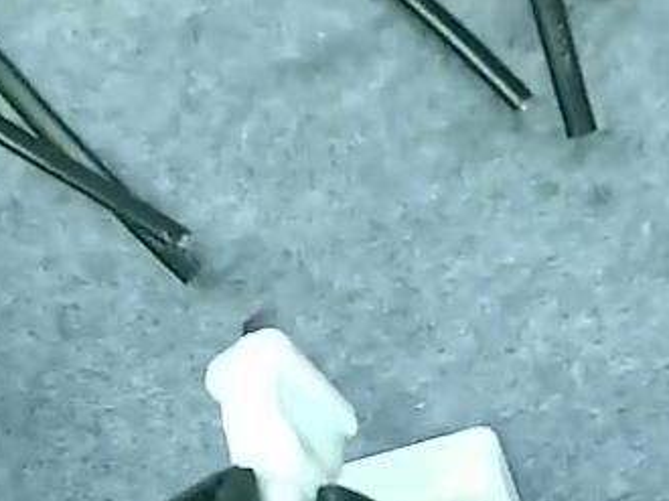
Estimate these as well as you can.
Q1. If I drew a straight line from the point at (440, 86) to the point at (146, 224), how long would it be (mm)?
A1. About 60mm.

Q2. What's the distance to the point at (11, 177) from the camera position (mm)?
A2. Its depth is about 176mm.

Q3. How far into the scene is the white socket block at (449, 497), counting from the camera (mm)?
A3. It's about 176mm away.

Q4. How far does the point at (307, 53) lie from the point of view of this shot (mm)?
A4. Approximately 167mm.

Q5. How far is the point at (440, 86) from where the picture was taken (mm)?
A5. It's roughly 168mm from the lens.

